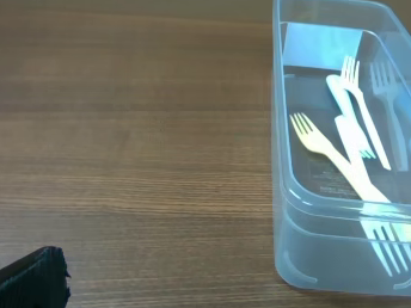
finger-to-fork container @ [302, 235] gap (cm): 13
